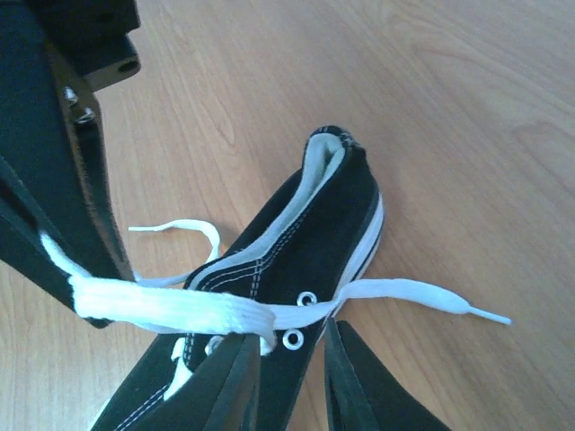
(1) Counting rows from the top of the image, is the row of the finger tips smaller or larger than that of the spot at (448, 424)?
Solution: The row number is smaller for the finger tips.
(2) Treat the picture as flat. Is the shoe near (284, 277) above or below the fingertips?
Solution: The shoe near (284, 277) appears above the fingertips in the picture.
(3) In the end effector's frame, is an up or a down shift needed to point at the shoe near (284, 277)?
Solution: Shift down.
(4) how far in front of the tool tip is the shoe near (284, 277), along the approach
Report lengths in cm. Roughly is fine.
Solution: 6 cm.
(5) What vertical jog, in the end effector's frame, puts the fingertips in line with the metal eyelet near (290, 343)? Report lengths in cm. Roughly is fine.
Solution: The gripper should go 5 cm down.
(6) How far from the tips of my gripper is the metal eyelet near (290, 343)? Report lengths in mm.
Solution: My estimate: 62 mm.
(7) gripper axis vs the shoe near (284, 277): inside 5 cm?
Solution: Yes.
